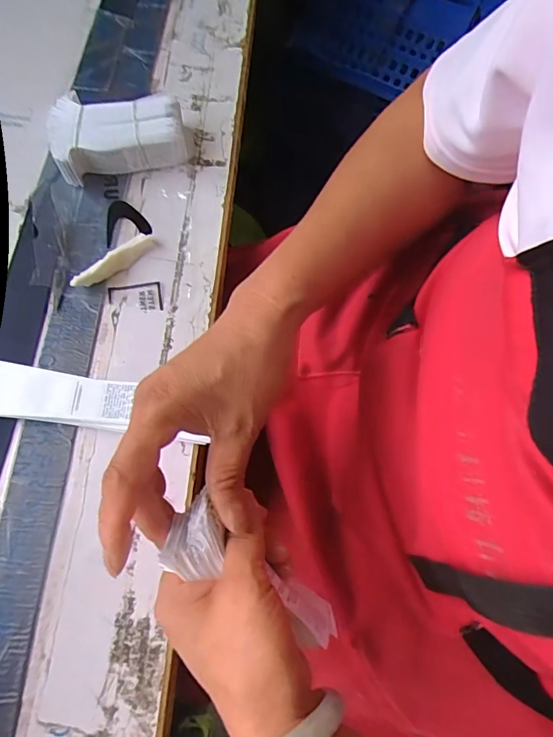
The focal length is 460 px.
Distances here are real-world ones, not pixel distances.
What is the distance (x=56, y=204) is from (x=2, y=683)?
0.357 metres

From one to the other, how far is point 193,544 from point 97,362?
0.586 ft

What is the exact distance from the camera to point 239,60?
1.538 feet

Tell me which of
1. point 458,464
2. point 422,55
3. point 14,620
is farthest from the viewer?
point 422,55

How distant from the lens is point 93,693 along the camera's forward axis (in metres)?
0.290

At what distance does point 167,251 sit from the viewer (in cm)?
39.4

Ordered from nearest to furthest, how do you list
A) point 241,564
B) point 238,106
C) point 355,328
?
point 241,564
point 355,328
point 238,106

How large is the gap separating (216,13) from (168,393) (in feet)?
1.523

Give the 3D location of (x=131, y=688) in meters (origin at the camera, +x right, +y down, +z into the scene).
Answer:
(-0.093, 0.205, 0.293)

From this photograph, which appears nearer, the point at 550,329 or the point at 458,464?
the point at 550,329

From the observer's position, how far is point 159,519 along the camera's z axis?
25.4cm

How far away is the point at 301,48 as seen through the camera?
715mm

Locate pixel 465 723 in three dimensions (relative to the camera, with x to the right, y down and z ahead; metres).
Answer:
(0.137, 0.258, 0.332)

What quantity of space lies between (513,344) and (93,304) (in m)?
0.308

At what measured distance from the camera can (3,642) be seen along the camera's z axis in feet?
0.973

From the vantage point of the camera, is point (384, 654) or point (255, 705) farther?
point (384, 654)

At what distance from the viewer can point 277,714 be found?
0.208m

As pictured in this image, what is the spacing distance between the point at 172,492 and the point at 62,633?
4.37 inches

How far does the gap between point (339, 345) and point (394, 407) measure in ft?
0.328

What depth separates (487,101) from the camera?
9.21 inches

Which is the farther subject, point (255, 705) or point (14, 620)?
point (14, 620)

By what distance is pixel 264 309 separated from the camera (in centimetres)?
25.8

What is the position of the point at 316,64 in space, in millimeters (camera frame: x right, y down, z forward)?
(65, -492, 741)
